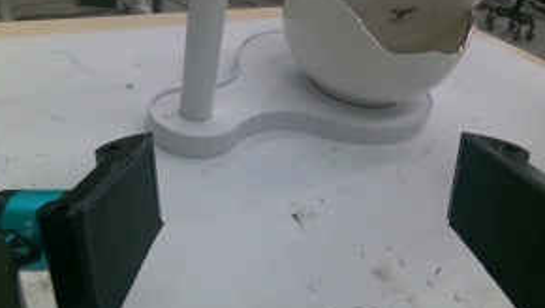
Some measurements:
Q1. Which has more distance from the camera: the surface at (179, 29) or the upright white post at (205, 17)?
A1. The surface at (179, 29) sits farther back.

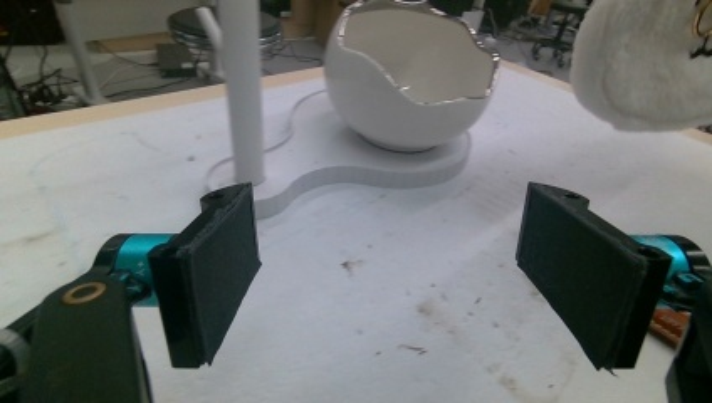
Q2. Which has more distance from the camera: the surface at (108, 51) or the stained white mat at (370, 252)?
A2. The surface at (108, 51) sits farther back.

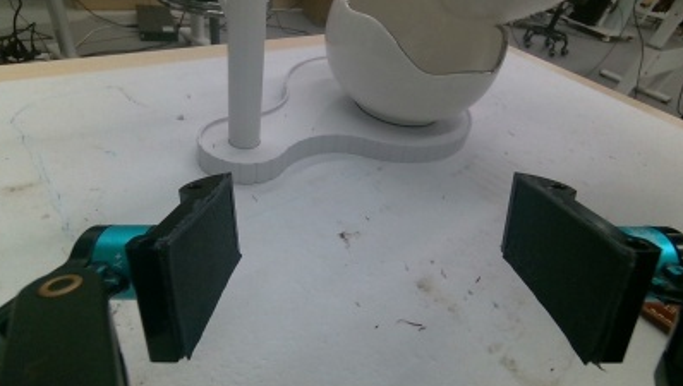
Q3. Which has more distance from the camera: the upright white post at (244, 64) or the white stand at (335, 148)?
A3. The white stand sits farther back.

